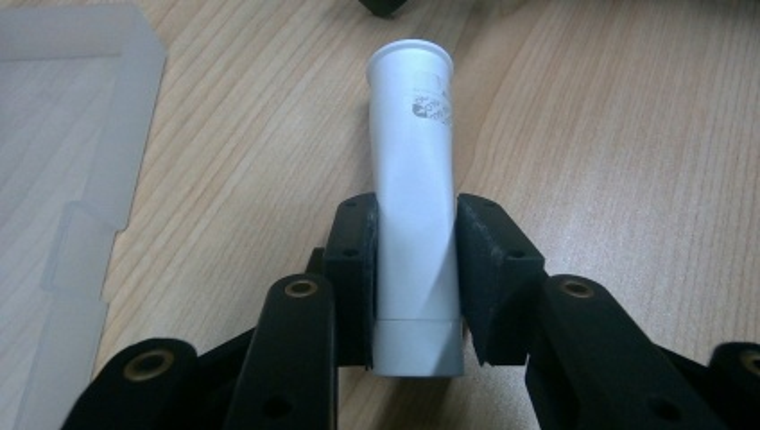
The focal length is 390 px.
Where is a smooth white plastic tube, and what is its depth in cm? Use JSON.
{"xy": [418, 323], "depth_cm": 7.9}
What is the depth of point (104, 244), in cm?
11.2
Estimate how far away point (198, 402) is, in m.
0.06
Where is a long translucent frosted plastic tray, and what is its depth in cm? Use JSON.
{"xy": [83, 54], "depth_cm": 14.5}
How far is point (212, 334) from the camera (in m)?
0.10
